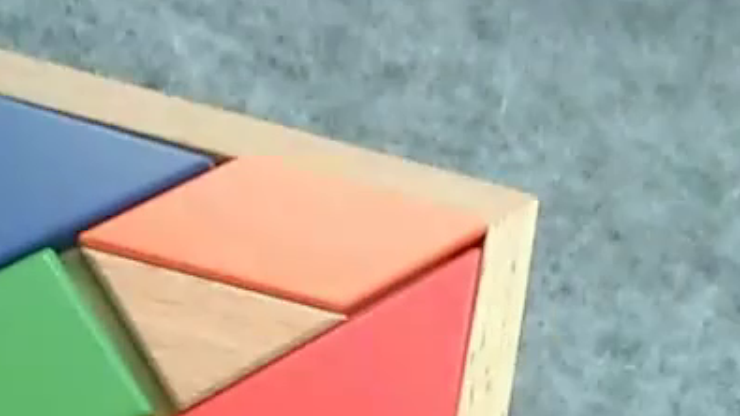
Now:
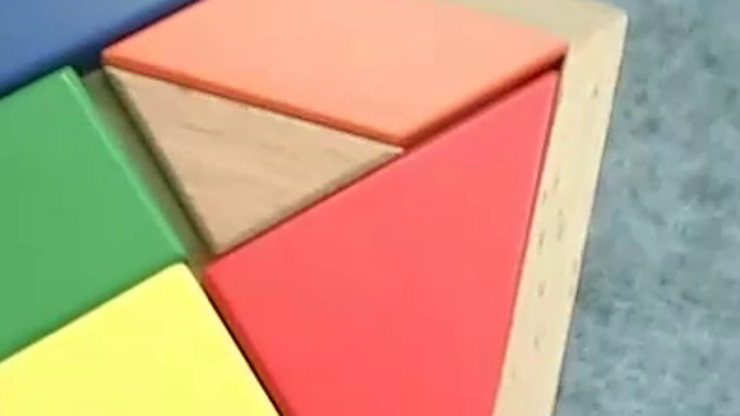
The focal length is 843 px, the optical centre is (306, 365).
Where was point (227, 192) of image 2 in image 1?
[190, 354]
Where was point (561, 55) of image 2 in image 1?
[482, 233]
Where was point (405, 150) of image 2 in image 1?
[348, 317]
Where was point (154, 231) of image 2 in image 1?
[123, 391]
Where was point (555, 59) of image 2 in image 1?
[477, 237]
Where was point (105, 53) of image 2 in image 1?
[82, 236]
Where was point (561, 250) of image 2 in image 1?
[489, 401]
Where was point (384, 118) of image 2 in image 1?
[330, 290]
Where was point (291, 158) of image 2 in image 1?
[247, 324]
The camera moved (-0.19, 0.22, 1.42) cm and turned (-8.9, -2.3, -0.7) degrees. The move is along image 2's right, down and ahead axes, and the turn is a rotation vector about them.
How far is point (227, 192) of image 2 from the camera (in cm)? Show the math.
Same point in image 1: (190, 354)
Lens distortion: small
Without the rotation = (190, 354) rotated by (8.9, 2.3, 0.7) degrees = (224, 221)
Shift in y = 221 - 192 = 29 px
Pixels from centre = 221 - 365 = -144 px
Depth = (focal length * move down - pixels from centre * move ahead) / shift = (843 * 0.22 - (-144) * 1.42) / 29 = (185.46 - (-204.48)) / 29 = 389.94 / 29 = 13.4 cm
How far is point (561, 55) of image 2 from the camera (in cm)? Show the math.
Same point in image 1: (482, 233)
Lens distortion: small
Without the rotation = (482, 233) rotated by (8.9, 2.3, 0.7) degrees = (528, 95)
Shift in y = 95 - 55 = 40 px
Pixels from centre = 95 - 365 = -270 px
Depth = (focal length * move down - pixels from centre * move ahead) / shift = (843 * 0.22 - (-270) * 1.42) / 40 = (185.46 - (-383.4)) / 40 = 568.86 / 40 = 14.2 cm
